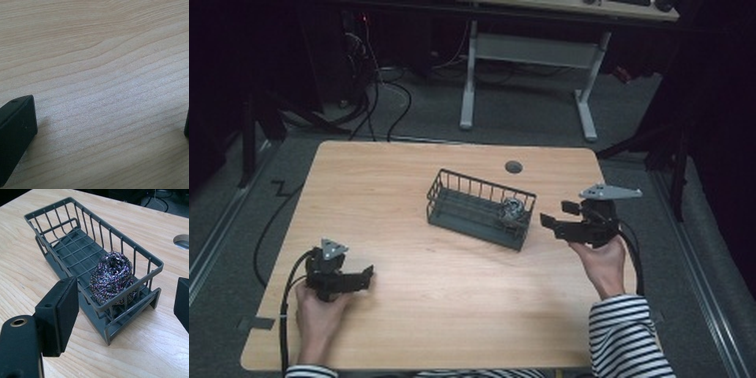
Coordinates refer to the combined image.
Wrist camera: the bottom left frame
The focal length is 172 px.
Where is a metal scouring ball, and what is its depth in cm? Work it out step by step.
Location: (114, 281)
Endpoints: (90, 289), (129, 261)
Span in the image = √((129 - 90)² + (289 - 261)²) = 48 px
Physical span ≈ 5.8 cm
Distance from the camera = focal length · physical span / span in the image = 172 · 5.8 / 48 = 20.8 cm
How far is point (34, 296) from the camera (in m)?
0.31
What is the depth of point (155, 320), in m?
0.26
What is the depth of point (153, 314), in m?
0.26
